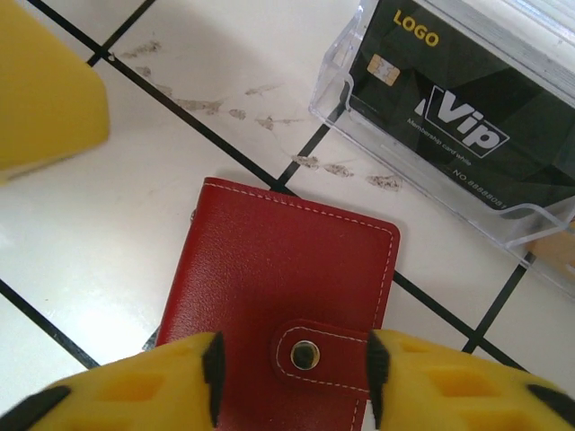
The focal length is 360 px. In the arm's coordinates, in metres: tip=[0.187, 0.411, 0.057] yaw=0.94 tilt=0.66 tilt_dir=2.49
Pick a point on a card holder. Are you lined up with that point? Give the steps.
Card holder: at (278, 269)
Where the gripper would land, going straight down: (293, 337)
Offset right in the picture ~ -0.005 m
Offset up in the picture ~ 0.022 m
Picture right, in the arm's axes = (cos(yaw), sin(yaw)) = (cos(0.94), sin(0.94)) = (0.590, 0.808)
Picture up, in the arm's axes = (-sin(yaw), cos(yaw)) = (-0.808, 0.590)
Move = offset right * picture right + offset up * picture up = -0.005 * (0.590, 0.808) + 0.022 * (-0.808, 0.590) = (-0.021, 0.009) m
Goal = tip + move = (0.187, 0.411) + (-0.021, 0.009) = (0.166, 0.420) m
Distance to move = sqrt((-0.021)**2 + 0.009**2) = 0.023 m
Lined up (within 0.02 m)? 0.023 >= 0.02, so no
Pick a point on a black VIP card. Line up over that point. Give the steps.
Black VIP card: at (449, 99)
Where the gripper would land, going straight down: (293, 337)
Offset right in the picture ~ 0.053 m
Offset up in the picture ~ 0.076 m
Picture right, in the arm's axes = (cos(yaw), sin(yaw)) = (cos(0.94), sin(0.94)) = (0.590, 0.808)
Picture up, in the arm's axes = (-sin(yaw), cos(yaw)) = (-0.808, 0.590)
Move = offset right * picture right + offset up * picture up = 0.053 * (0.590, 0.808) + 0.076 * (-0.808, 0.590) = (-0.030, 0.088) m
Goal = tip + move = (0.187, 0.411) + (-0.030, 0.088) = (0.157, 0.499) m
Distance to move = sqrt((-0.030)**2 + 0.088**2) = 0.093 m
Lined up to begin with (within 0.02 m)? 0.093 >= 0.02, so no
